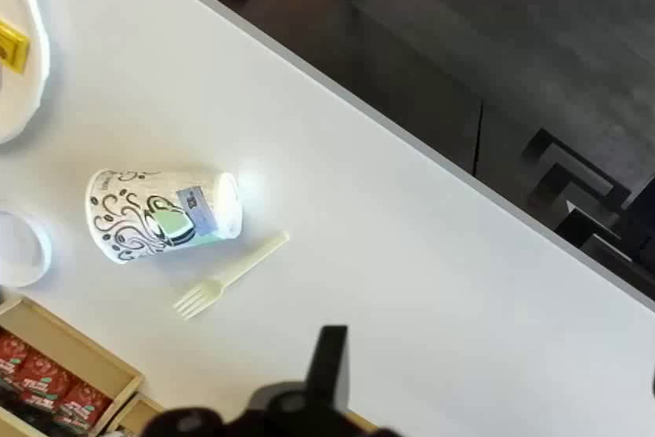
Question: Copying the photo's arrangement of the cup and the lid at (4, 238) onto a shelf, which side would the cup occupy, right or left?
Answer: right

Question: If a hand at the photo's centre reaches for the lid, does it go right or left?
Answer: left

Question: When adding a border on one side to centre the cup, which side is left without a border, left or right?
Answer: right

